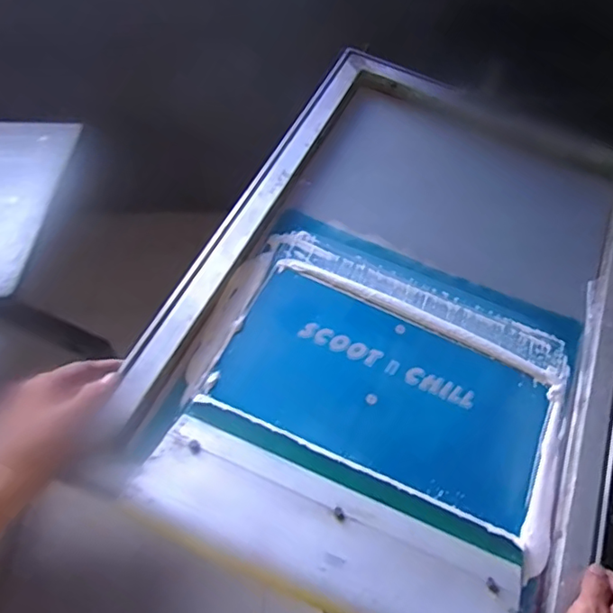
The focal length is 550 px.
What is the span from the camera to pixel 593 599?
42.1 centimetres

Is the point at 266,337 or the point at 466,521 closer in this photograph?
the point at 466,521

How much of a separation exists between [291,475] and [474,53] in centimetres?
99.4

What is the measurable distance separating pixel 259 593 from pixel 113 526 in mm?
343

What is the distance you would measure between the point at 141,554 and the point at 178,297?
86.4cm

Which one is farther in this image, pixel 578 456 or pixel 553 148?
pixel 553 148

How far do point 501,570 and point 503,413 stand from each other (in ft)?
0.497

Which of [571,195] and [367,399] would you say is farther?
[571,195]

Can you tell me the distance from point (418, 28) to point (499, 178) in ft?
1.923

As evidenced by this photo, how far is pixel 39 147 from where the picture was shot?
100.1cm

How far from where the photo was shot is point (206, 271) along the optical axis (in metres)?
0.594

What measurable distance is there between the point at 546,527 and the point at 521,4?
98.1cm

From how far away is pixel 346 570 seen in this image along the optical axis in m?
0.441

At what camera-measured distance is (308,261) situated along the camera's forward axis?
0.636 metres

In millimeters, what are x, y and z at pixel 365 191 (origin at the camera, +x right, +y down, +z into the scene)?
(77, -147, 682)

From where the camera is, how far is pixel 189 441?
50.3 centimetres

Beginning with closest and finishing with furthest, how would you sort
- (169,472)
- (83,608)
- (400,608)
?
(400,608), (169,472), (83,608)

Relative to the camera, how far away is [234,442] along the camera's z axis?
514 millimetres

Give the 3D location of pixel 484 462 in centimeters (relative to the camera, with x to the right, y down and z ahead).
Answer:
(17.7, 15.3, 53.3)

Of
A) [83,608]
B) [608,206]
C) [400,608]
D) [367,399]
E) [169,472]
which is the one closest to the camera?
[400,608]

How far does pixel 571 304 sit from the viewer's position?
0.627m

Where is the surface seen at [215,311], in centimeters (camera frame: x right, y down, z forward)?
(-9.4, 0.4, 59.6)

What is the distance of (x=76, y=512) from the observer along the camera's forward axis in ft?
3.919
